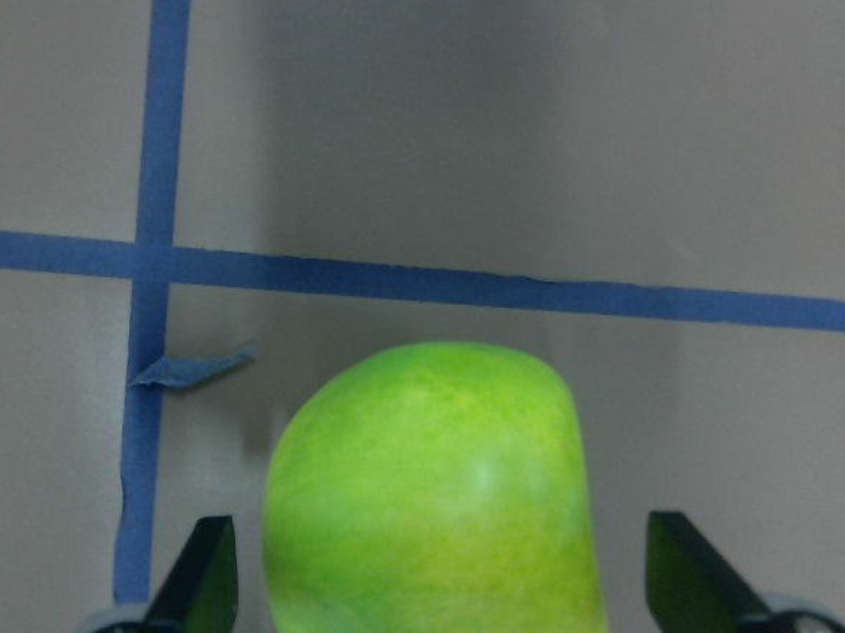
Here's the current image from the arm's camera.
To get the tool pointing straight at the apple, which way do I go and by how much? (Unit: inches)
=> 0.1 inches to the left; 0.9 inches up
